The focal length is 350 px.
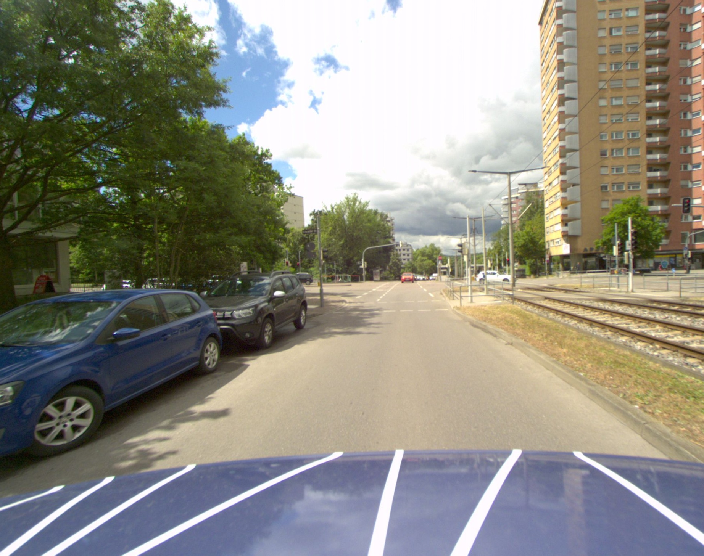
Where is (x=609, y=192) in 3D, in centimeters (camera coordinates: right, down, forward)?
(4182, -1382, 5083)

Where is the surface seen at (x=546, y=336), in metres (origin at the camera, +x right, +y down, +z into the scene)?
(4.47, 1.34, 7.40)

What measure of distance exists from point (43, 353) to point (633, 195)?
224 feet

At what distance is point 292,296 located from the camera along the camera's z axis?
9912 millimetres

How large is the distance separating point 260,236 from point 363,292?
13.8m

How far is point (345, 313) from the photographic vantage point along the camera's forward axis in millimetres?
14985

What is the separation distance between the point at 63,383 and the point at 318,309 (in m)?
12.9

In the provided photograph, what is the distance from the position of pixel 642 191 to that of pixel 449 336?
62612 millimetres

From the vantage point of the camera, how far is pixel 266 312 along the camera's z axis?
26.0 feet

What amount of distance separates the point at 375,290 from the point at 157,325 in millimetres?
25752

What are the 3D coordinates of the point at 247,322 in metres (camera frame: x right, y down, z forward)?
(-2.04, 0.91, 7.41)

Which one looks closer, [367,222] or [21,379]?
[21,379]

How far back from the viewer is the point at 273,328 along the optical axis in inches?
323

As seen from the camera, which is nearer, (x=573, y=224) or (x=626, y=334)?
(x=626, y=334)

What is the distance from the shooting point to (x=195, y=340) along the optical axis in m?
5.73

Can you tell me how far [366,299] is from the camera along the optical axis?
21868 mm

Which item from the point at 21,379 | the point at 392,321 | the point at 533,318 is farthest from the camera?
the point at 392,321

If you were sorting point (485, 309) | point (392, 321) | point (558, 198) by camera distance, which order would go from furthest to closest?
point (558, 198) > point (485, 309) > point (392, 321)

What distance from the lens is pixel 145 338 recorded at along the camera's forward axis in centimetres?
493

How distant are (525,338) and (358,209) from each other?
57.8 metres

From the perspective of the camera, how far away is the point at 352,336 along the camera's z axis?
935cm

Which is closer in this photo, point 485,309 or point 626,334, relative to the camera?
point 626,334

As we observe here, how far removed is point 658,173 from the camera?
49.2 meters
